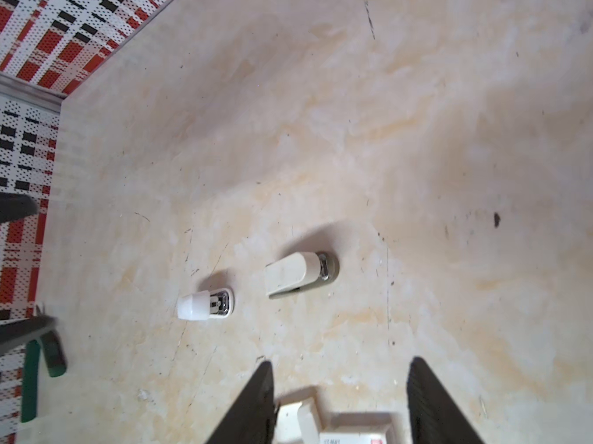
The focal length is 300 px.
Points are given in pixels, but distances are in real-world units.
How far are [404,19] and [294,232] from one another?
0.202 meters

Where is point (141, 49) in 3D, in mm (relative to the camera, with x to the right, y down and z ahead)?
(-264, -284, 548)

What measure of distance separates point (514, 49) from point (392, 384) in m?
0.240

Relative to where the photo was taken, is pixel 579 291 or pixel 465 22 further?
pixel 465 22

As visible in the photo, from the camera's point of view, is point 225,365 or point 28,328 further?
point 225,365

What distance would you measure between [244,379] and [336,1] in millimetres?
365

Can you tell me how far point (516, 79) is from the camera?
17.9 centimetres

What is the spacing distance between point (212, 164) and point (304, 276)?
216mm

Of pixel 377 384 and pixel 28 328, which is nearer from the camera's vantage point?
pixel 28 328

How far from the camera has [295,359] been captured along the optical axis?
10.44 inches

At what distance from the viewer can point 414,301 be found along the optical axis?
0.676ft

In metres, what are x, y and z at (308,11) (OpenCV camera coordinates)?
(0.015, -0.213, 0.311)

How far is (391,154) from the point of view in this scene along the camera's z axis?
23.1 centimetres

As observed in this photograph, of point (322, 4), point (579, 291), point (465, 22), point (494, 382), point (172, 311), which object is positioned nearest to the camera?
point (579, 291)

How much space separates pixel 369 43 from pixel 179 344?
14.45 inches

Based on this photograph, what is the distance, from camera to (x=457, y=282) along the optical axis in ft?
0.621

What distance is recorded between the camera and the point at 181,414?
0.352 m

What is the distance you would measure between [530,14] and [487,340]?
0.690ft

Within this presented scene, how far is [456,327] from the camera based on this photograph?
0.187 metres

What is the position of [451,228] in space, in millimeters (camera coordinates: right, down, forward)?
(111, 4, 196)

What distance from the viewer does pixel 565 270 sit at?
0.153m

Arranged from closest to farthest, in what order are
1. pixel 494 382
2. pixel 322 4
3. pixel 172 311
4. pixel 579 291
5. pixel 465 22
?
1. pixel 579 291
2. pixel 494 382
3. pixel 465 22
4. pixel 322 4
5. pixel 172 311

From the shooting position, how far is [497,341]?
171 millimetres
